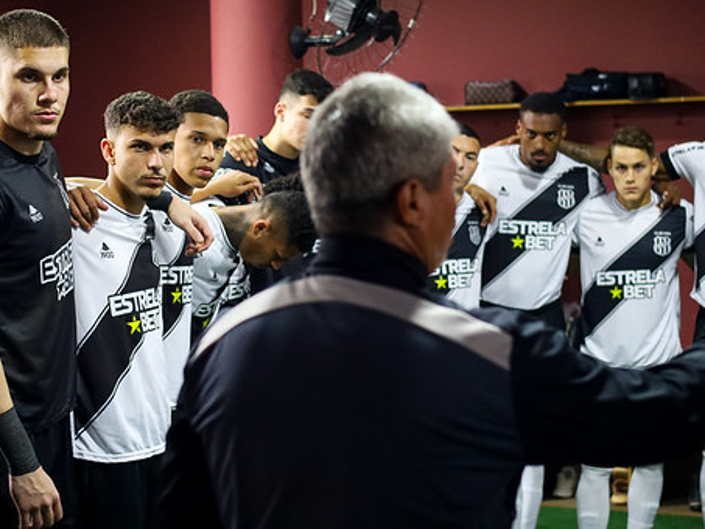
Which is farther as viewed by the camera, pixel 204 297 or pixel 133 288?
pixel 204 297

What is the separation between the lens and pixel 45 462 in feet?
9.30

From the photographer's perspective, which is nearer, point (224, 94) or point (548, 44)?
point (224, 94)

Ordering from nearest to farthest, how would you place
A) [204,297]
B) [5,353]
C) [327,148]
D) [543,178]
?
[327,148]
[5,353]
[204,297]
[543,178]

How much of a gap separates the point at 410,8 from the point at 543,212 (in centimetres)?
136

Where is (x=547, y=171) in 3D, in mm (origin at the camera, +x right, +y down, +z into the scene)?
(794, -379, 5128)

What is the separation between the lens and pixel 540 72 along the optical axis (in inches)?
281

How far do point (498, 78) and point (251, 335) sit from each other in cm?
585

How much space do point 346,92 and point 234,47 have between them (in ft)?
14.1

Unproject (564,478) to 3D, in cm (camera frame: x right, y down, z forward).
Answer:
(107, 109, 641)

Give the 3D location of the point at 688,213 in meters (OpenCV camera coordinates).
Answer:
(1.39, -0.21, 5.24)

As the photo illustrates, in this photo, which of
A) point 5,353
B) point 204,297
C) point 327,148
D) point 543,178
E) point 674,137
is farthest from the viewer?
point 674,137

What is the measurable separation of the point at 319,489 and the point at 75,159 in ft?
23.0

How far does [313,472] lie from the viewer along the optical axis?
1.45 meters

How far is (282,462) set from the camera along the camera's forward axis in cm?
147

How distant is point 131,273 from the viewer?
3.04 meters

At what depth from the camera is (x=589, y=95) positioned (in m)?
6.69

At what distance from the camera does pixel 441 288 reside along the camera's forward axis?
485 centimetres

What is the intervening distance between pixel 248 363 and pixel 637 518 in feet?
12.5

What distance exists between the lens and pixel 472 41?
722 centimetres

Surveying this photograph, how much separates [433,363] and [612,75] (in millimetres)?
5480

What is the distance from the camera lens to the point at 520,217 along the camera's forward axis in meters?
5.08

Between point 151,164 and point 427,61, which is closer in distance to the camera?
point 151,164
